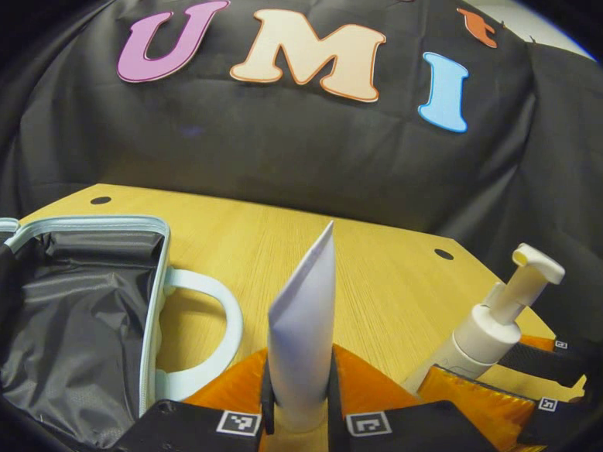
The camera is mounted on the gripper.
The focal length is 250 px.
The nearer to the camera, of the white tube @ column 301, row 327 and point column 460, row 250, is the white tube @ column 301, row 327.
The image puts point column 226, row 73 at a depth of 0.458 m.
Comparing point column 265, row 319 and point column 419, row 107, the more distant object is point column 419, row 107.
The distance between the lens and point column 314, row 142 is 0.555 m.
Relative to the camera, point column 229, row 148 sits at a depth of 0.549 m.
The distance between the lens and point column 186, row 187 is 0.591 m.
